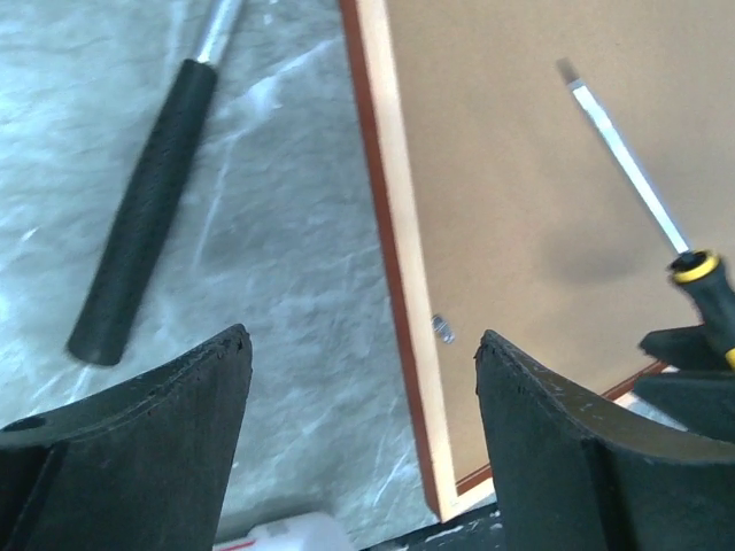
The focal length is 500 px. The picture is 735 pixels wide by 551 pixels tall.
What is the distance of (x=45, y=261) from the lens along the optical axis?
19.7 centimetres

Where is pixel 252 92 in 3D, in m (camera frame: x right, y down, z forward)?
(-0.050, -0.080, 0.218)

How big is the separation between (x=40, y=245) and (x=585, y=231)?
300mm

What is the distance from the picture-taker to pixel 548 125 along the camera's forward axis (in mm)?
289

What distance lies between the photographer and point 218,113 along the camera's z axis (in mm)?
214

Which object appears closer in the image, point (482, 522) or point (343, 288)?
point (343, 288)

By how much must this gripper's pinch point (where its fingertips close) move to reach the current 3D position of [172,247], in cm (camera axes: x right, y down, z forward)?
(-8.3, -3.1, 6.9)

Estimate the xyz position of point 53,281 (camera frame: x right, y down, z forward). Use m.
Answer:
(-0.125, 0.002, 0.200)

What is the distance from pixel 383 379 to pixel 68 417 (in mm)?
217

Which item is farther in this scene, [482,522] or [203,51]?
[482,522]

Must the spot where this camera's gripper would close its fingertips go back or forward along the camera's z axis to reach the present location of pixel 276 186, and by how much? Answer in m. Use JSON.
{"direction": "forward", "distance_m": 0.083}

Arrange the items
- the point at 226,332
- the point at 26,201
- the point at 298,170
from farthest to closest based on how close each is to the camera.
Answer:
the point at 298,170, the point at 26,201, the point at 226,332

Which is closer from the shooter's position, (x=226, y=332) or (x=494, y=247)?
(x=226, y=332)

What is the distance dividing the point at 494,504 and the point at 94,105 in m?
0.349

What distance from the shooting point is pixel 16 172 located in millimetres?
186

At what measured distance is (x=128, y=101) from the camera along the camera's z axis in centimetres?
19.8

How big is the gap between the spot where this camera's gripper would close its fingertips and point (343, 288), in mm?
113

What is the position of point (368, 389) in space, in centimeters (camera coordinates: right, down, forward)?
(0.1, 6.5, 28.3)

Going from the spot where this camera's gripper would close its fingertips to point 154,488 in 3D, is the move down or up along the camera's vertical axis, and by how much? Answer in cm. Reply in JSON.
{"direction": "down", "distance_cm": 1.9}

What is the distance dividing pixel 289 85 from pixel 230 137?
0.036 metres

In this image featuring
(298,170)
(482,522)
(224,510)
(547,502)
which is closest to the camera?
(547,502)

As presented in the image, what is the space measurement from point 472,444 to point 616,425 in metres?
0.261

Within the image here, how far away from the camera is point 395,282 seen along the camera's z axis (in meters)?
0.263

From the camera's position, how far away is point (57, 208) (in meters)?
0.195

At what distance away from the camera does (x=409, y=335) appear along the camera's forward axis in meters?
0.267

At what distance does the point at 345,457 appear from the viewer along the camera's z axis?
11.27 inches

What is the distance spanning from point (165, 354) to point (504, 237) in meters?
0.193
